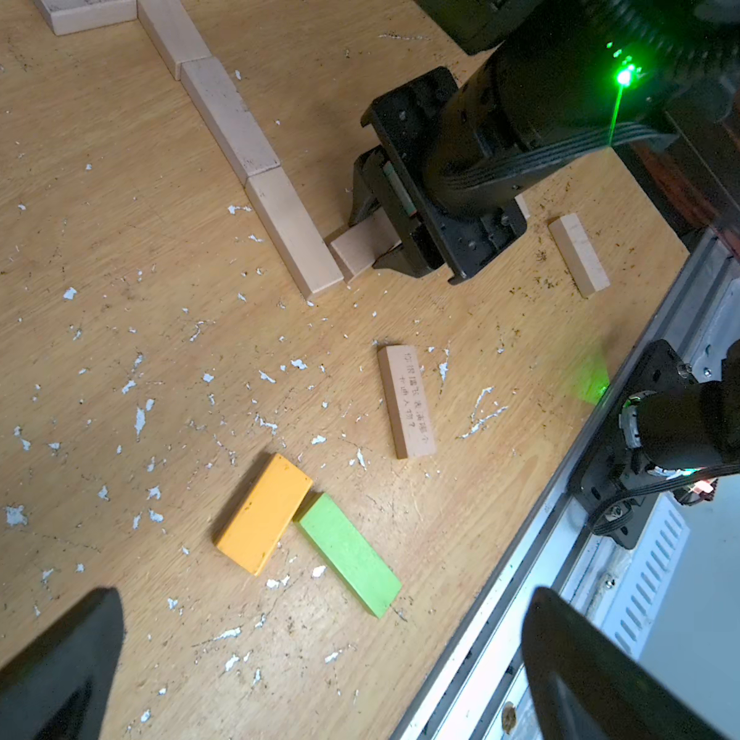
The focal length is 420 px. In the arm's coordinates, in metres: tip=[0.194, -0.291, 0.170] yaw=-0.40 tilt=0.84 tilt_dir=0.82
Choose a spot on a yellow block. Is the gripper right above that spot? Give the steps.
Yellow block: at (247, 541)
Going straight down, the gripper lands at: (217, 554)
Gap right in the image ≈ 0.016 m
Gap up in the image ≈ 0.006 m
Image right, in the arm's axes = (cos(yaw), sin(yaw)) = (cos(-0.40), sin(-0.40)) = (0.921, -0.389)
Image up, in the arm's axes = (-sin(yaw), cos(yaw)) = (0.389, 0.921)
Move = gap right · image right + gap up · image up = 0.016 · (0.921, -0.389) + 0.006 · (0.389, 0.921) = (0.017, -0.001) m
Goal = tip + move = (0.194, -0.291) + (0.017, -0.001) = (0.211, -0.292) m
Distance to move = √(0.017² + (-0.001)²) = 0.017 m
Lined up (within 0.02 m)? 0.017 < 0.02, so yes
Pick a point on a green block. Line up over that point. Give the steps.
Green block: at (325, 525)
Going straight down, the gripper lands at: (217, 554)
Gap right in the image ≈ 0.064 m
Gap up in the image ≈ 0.013 m
Image right, in the arm's axes = (cos(yaw), sin(yaw)) = (cos(-0.40), sin(-0.40)) = (0.921, -0.389)
Image up, in the arm's axes = (-sin(yaw), cos(yaw)) = (0.389, 0.921)
Move = gap right · image right + gap up · image up = 0.064 · (0.921, -0.389) + 0.013 · (0.389, 0.921) = (0.064, -0.013) m
Goal = tip + move = (0.194, -0.291) + (0.064, -0.013) = (0.258, -0.304) m
Distance to move = √(0.064² + (-0.013)²) = 0.065 m
Lined up to begin with (within 0.02 m)? 0.065 ≥ 0.02, so no
